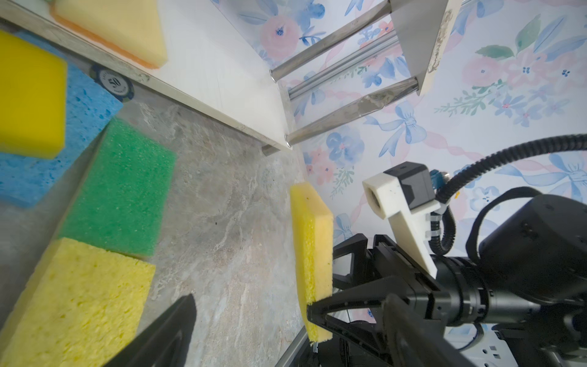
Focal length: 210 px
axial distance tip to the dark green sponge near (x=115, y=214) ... 3.7 inches
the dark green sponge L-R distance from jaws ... left: 5.9 inches
